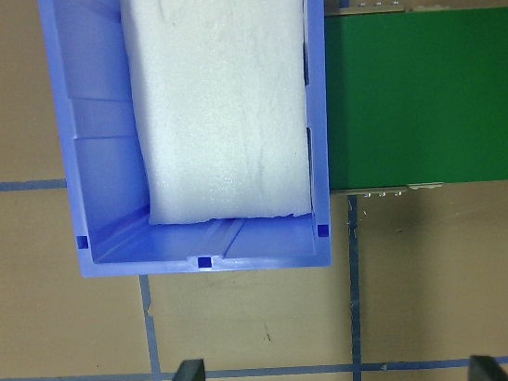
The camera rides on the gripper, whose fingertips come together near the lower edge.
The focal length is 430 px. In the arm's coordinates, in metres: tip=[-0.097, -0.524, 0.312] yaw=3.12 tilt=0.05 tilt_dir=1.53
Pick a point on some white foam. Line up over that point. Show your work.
White foam: at (215, 54)
Spot straight below the gripper: (317, 248)
Error right in the image ≈ -0.091 m
Error up in the image ≈ 0.167 m
Image right, in the arm's axes = (cos(yaw), sin(yaw)) = (cos(3.12), sin(3.12)) = (-1.000, 0.022)
Image up, in the arm's axes = (-sin(yaw), cos(yaw)) = (-0.022, -1.000)
Move = error right × image right + error up × image up = -0.091 × (-1.000, 0.022) + 0.167 × (-0.022, -1.000) = (0.087, -0.169) m
New position = tip + move = (-0.097, -0.524) + (0.087, -0.169) = (-0.010, -0.693) m
Length of the move = √(0.087² + (-0.169)²) = 0.190 m
Lined up before moving (within 0.02 m)? 0.190 ≥ 0.02, so no
